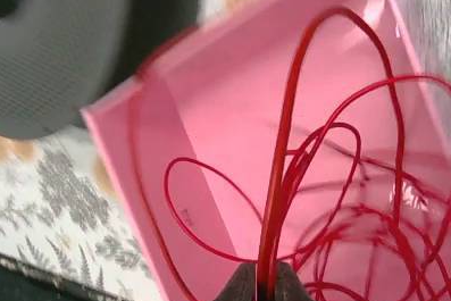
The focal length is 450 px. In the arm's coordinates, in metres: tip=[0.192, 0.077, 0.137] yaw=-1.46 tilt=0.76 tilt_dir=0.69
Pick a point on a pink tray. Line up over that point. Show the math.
Pink tray: at (207, 101)
Going straight down, the gripper lands at: (365, 199)
Gap right in the image ≈ -0.103 m
Gap up in the image ≈ 0.053 m
Image right, in the arm's axes = (cos(yaw), sin(yaw)) = (cos(-1.46), sin(-1.46)) = (0.111, -0.994)
Image up, in the arm's axes = (-sin(yaw), cos(yaw)) = (0.994, 0.111)
Move = gap right × image right + gap up × image up = -0.103 × (0.111, -0.994) + 0.053 × (0.994, 0.111) = (0.041, 0.108) m
New position = tip + move = (0.192, 0.077) + (0.041, 0.108) = (0.233, 0.185) m
Length of the move = √(0.041² + 0.108²) = 0.116 m
Already lined up (within 0.02 m)? 0.116 ≥ 0.02, so no
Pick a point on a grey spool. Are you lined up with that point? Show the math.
Grey spool: at (23, 55)
Going straight down, the gripper lands at: (365, 199)
Gap right in the image ≈ -0.192 m
Gap up in the image ≈ 0.080 m
Image right, in the arm's axes = (cos(yaw), sin(yaw)) = (cos(-1.46), sin(-1.46)) = (0.111, -0.994)
Image up, in the arm's axes = (-sin(yaw), cos(yaw)) = (0.994, 0.111)
Move = gap right × image right + gap up × image up = -0.192 × (0.111, -0.994) + 0.080 × (0.994, 0.111) = (0.058, 0.200) m
New position = tip + move = (0.192, 0.077) + (0.058, 0.200) = (0.250, 0.277) m
Length of the move = √(0.058² + 0.200²) = 0.208 m
Lined up (within 0.02 m)? 0.208 ≥ 0.02, so no
